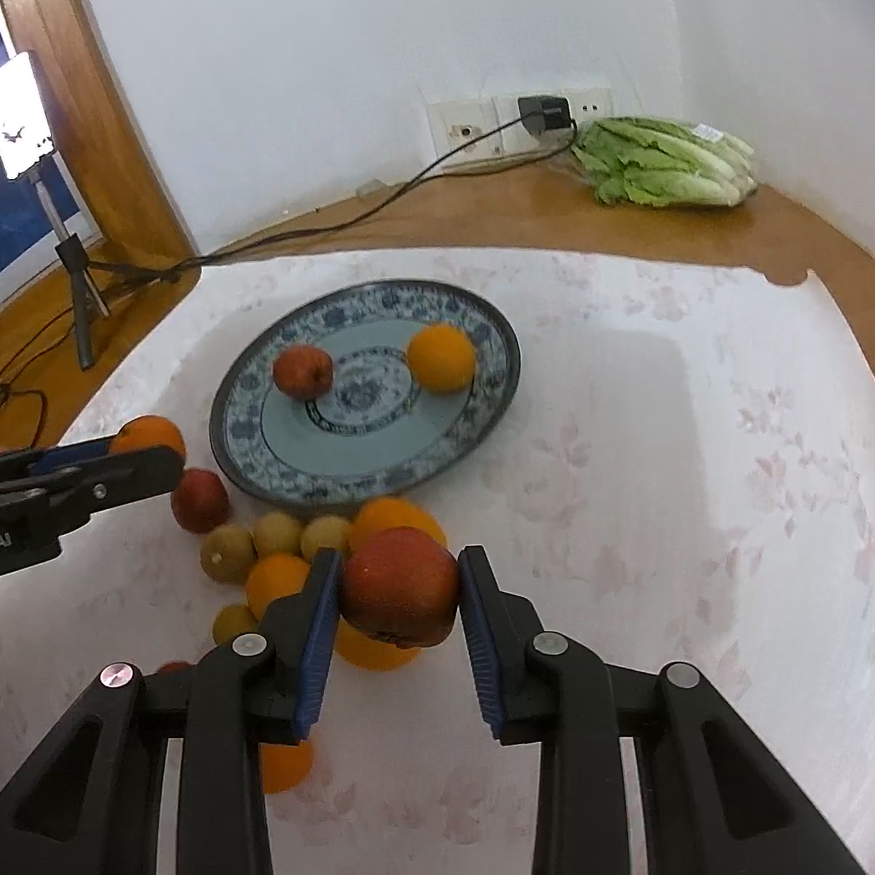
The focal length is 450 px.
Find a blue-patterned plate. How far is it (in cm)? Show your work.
Position in the image: (375, 437)
Edge pixels: (213, 453), (514, 333)
Size in the image = sqrt((514 - 213)^2 + (453 - 333)^2) = 324 px
Actual size ≈ 17.3 cm
Distance from the camera = focal length * actual size / size in the image = 450 * 17.3 / 324 = 24.0 cm
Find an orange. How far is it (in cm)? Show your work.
Position in the image: (440, 354)
Edge pixels: (431, 326), (452, 391)
Size in the image = sqrt((452 - 431)^2 + (391 - 326)^2) = 68 px
Actual size ≈ 3.5 cm
Distance from the camera = focal length * actual size / size in the image = 450 * 3.5 / 68 = 23.2 cm
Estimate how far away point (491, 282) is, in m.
0.297
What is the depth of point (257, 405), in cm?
26.0
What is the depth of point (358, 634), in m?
0.144
